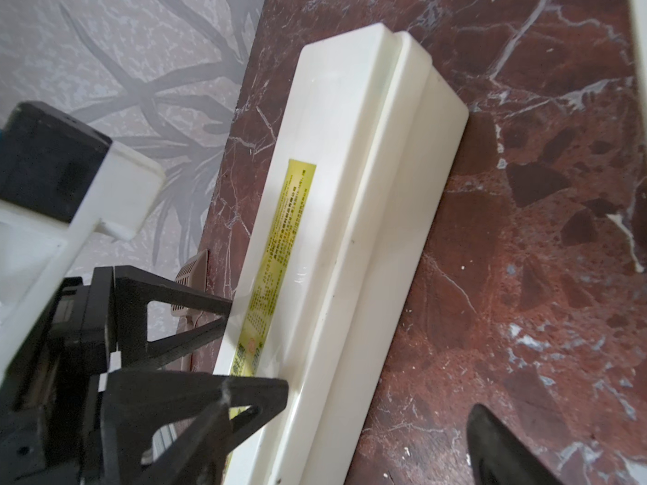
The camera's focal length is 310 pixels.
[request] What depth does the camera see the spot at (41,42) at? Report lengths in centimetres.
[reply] 42.0
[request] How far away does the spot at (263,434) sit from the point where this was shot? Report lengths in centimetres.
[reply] 17.2
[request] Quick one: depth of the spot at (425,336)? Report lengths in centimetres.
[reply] 19.9
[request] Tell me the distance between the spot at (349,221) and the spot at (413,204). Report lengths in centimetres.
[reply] 4.9
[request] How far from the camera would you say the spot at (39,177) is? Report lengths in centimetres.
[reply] 10.9
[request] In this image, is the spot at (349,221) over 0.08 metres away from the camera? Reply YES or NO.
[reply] YES
